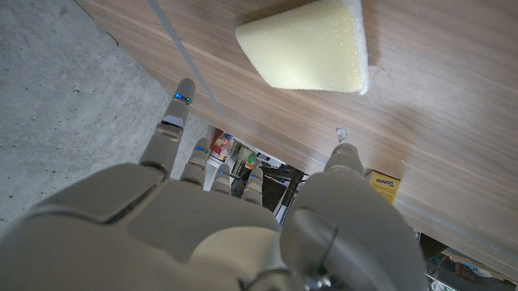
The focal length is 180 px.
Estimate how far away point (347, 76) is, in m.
0.139
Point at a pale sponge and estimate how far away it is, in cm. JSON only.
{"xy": [303, 44], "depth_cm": 13.3}
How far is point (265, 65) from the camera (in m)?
0.176
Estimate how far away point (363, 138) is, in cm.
24.9
